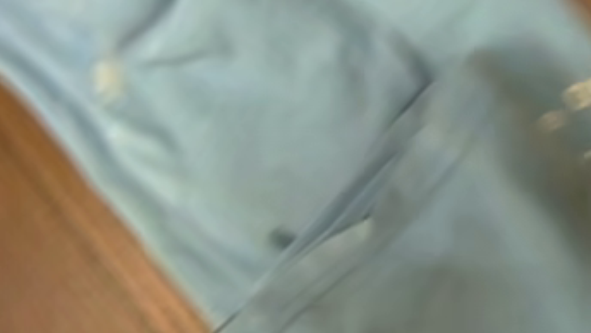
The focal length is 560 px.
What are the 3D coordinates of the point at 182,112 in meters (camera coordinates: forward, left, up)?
(0.229, 0.044, 0.022)

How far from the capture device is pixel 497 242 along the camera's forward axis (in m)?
0.196

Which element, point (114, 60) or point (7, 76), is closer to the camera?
point (114, 60)

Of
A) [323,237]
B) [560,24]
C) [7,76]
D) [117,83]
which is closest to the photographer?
[560,24]

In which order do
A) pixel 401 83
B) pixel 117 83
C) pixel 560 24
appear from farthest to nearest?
1. pixel 117 83
2. pixel 401 83
3. pixel 560 24

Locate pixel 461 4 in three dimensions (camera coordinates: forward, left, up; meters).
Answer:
(0.180, -0.055, 0.054)

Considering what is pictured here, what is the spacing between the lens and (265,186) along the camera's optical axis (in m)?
0.222

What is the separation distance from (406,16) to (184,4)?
0.080m

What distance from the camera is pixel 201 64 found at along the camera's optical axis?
21.8cm

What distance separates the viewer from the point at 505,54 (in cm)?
17.8

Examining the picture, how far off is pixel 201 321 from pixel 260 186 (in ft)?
0.221

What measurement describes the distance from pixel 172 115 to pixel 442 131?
0.108 m

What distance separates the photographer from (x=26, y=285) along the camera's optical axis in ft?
0.910

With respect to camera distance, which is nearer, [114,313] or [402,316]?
[402,316]

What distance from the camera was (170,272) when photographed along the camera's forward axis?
247mm

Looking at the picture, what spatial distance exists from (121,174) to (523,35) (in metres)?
0.174

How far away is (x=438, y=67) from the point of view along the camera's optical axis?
18.7 centimetres

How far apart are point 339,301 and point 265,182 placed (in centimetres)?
5.5

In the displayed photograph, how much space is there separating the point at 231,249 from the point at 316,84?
0.080m

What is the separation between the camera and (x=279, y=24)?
0.201m

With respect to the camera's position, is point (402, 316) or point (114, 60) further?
point (114, 60)

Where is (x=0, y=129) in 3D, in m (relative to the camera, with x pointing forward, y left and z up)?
(0.279, 0.138, 0.017)

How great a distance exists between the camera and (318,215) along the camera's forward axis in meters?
0.219
